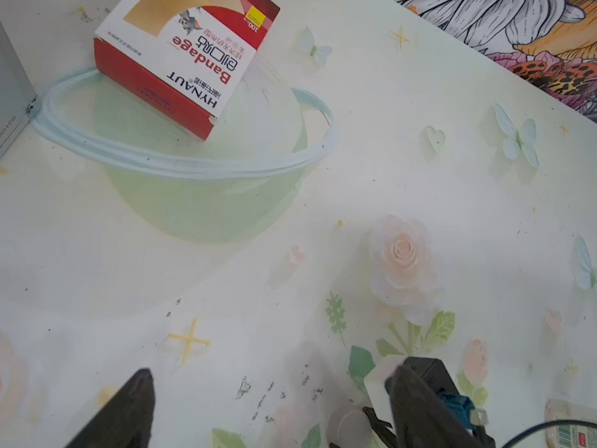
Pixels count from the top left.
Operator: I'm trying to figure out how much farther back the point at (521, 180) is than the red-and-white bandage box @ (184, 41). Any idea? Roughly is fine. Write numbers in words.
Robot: eleven inches
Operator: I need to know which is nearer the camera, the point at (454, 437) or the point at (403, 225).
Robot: the point at (454, 437)
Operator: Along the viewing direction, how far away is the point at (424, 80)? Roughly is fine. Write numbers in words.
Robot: eighteen inches
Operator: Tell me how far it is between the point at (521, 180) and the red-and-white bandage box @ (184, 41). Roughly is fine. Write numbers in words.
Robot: twenty inches
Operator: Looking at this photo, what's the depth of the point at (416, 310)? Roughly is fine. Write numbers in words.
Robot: fifteen inches
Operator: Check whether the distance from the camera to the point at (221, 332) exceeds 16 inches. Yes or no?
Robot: no
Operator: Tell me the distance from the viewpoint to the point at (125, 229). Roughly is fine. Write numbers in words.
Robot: ten inches
